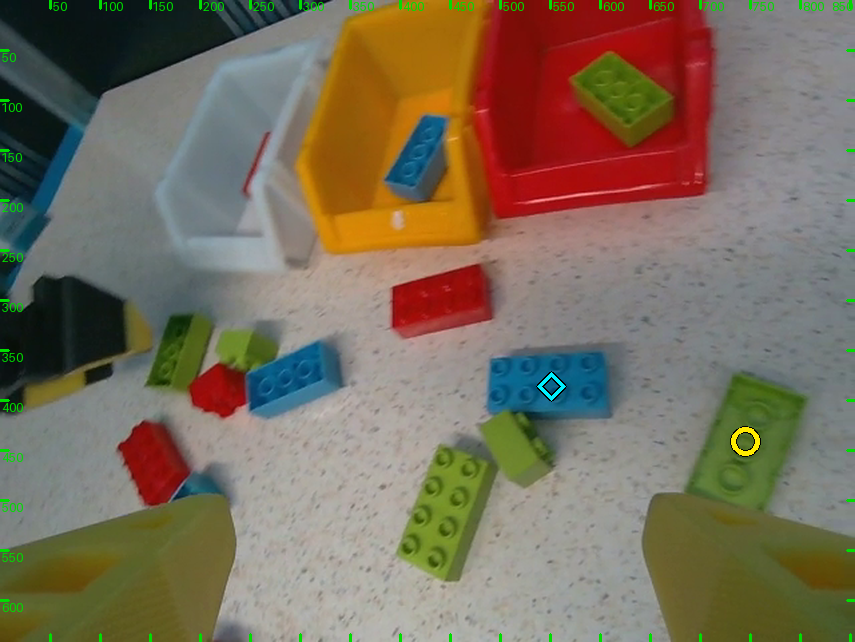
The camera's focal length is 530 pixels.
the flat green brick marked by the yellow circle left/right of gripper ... Right
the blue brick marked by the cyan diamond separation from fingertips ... 0.195m
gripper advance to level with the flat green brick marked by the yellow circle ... 0.124m
